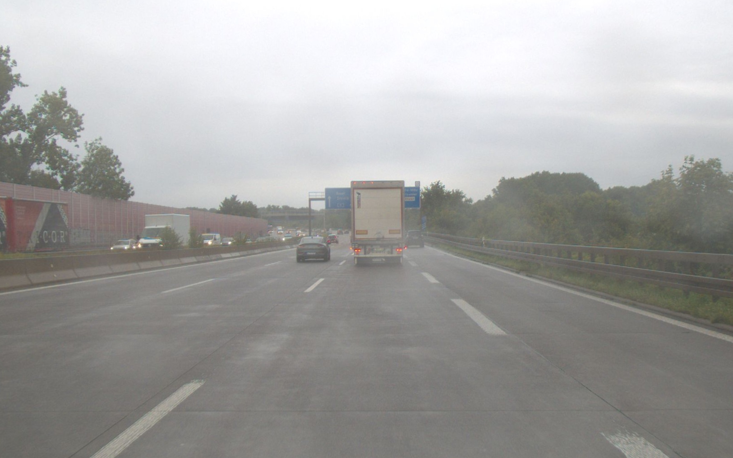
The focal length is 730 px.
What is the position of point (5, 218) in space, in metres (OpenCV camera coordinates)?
(-21.16, -0.60, 43.61)

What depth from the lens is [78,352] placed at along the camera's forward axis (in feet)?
32.0

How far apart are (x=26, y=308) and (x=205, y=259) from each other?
30.1 metres

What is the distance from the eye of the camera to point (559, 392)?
7.07m

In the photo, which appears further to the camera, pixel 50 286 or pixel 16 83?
pixel 16 83

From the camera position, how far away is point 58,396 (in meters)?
7.04

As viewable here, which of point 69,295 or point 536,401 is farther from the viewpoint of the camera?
point 69,295

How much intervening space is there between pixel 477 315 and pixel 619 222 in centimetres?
6123

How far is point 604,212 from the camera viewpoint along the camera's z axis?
2901 inches

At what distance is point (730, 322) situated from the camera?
11883 millimetres

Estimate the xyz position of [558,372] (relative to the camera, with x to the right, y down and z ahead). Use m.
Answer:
(2.16, 1.54, 8.10)

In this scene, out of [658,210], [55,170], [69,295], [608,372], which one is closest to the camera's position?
[608,372]

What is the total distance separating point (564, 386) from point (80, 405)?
4.67 metres

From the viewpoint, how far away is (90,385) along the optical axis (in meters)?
7.49

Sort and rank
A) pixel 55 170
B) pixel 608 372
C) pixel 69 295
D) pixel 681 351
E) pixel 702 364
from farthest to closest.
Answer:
pixel 55 170
pixel 69 295
pixel 681 351
pixel 702 364
pixel 608 372

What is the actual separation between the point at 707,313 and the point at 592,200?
2525 inches

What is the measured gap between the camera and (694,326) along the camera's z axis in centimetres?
1199

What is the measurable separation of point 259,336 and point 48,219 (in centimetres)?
4293

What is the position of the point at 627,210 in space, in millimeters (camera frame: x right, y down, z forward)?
(25500, -1762, 70254)

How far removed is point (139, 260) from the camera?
33.2 m

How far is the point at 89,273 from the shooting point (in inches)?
1076

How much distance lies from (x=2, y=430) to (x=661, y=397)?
18.8 ft

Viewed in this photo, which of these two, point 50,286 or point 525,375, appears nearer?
point 525,375
